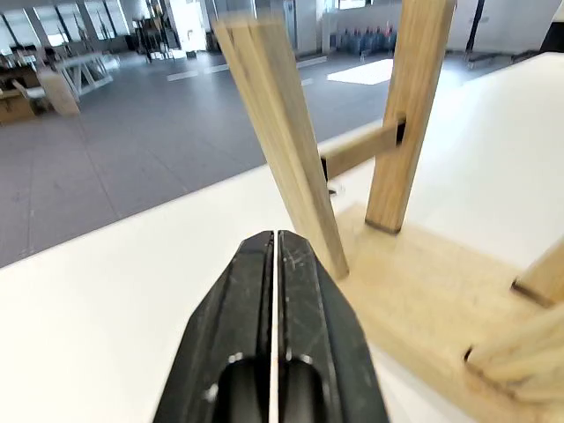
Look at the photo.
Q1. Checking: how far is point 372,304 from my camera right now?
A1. Roughly 8.8 in.

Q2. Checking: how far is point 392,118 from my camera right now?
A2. Roughly 8.2 in.

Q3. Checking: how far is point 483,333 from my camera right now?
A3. Roughly 7.7 in.

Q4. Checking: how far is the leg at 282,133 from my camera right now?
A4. Roughly 5.5 in.

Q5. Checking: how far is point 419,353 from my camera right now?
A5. Roughly 7.4 in.

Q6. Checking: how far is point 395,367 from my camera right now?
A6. Roughly 8.1 in.

